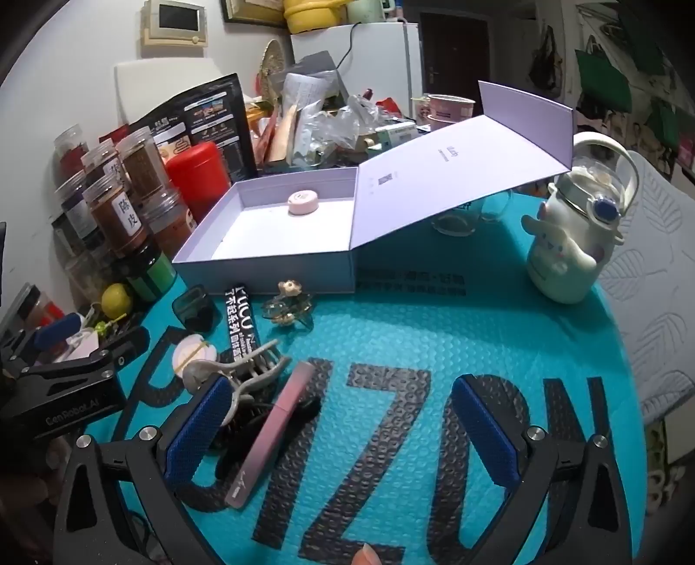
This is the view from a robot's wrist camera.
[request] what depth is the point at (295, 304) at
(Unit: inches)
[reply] 10.1
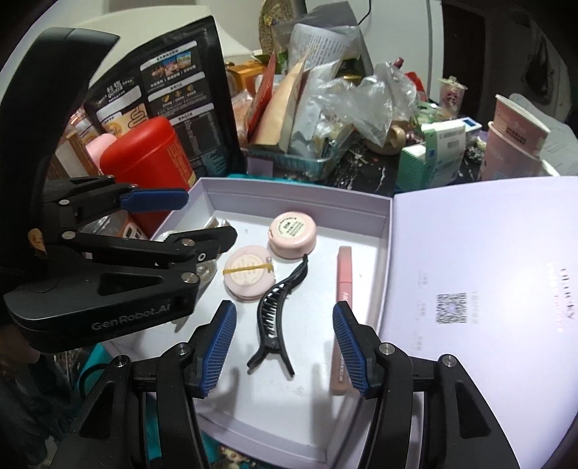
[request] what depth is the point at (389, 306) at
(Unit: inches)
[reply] 4.9
